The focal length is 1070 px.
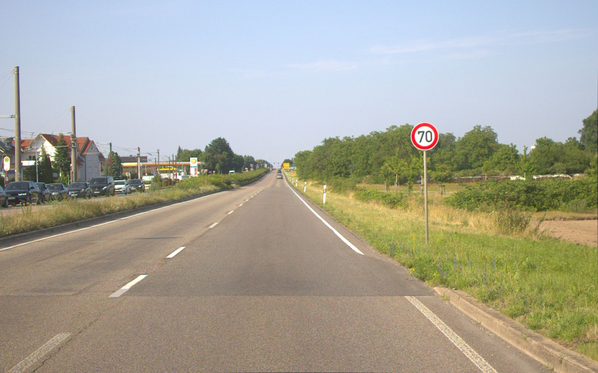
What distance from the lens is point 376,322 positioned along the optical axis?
11.3 meters

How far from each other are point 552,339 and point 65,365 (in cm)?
414

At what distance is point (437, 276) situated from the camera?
1450 centimetres

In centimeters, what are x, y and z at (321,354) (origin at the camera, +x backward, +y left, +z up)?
(-922, -21, -148)

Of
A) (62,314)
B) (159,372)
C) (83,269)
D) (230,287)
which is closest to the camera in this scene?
(159,372)

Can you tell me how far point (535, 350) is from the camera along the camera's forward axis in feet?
29.5

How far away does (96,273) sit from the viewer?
650 inches

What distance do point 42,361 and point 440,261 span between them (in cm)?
977

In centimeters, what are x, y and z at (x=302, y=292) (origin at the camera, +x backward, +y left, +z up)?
(-1383, -7, -142)

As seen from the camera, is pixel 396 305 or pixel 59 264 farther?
pixel 59 264

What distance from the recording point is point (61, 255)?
20.3 metres

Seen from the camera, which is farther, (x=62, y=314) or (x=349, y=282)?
(x=349, y=282)

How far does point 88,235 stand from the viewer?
2734 cm

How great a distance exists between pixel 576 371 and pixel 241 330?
370cm

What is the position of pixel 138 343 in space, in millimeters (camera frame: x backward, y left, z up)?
(-9751, 1451, -1457)

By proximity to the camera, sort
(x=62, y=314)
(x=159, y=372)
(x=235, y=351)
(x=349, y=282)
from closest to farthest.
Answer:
1. (x=159, y=372)
2. (x=235, y=351)
3. (x=62, y=314)
4. (x=349, y=282)

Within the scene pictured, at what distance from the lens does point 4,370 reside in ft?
27.4

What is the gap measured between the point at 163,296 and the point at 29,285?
7.76 ft

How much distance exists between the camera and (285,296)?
13626mm

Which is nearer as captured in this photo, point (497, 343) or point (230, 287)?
point (497, 343)

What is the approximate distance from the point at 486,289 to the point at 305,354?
4125mm

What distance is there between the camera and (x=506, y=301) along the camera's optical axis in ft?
37.0

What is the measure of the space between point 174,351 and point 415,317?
324cm
